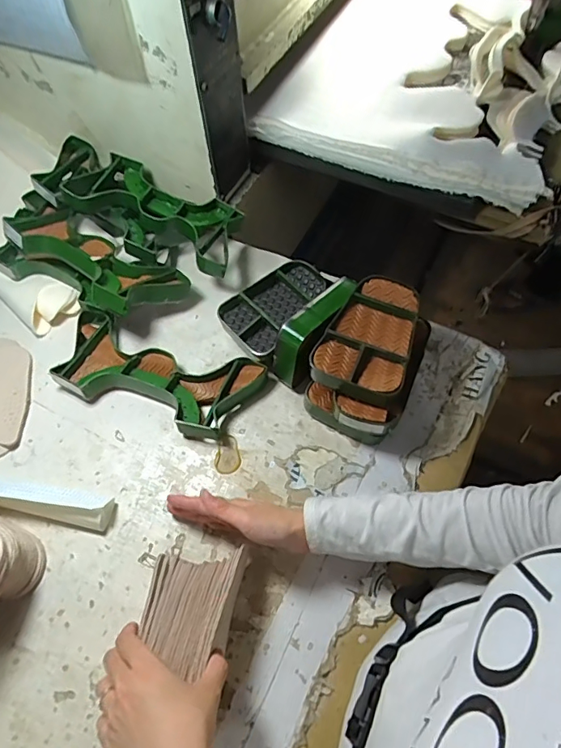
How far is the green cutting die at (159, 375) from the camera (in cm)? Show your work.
Edge pixels: (77, 325), (268, 385)
Real size ≈ 25.7 cm
Size in the image = sqrt((268 - 77)^2 + (385 - 325)^2) = 200 px
Focal length ≈ 480 px
Distance from the camera = focal length * real size / size in the image = 480 * 25.7 / 200 = 61.7 cm
